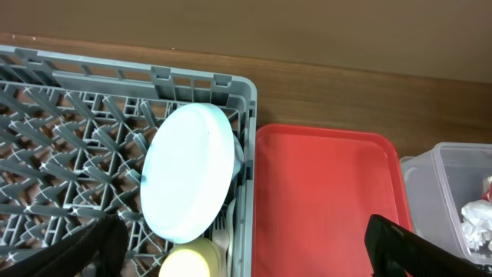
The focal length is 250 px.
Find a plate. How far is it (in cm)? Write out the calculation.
Location: (188, 173)
Edge pixels: (157, 235), (218, 108)
Apparent size = √((218 − 157)² + (235 − 108)²) = 141 px
True size ≈ 17.3 cm
Depth = focal length × true size ÷ apparent size = 250 × 17.3 ÷ 141 = 30.7 cm
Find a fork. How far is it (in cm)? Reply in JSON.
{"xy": [223, 231], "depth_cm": 37.2}
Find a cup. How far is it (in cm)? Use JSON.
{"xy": [191, 260], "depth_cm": 28.1}
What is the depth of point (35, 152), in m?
0.40
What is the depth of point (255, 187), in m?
0.44
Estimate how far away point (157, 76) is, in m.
0.41
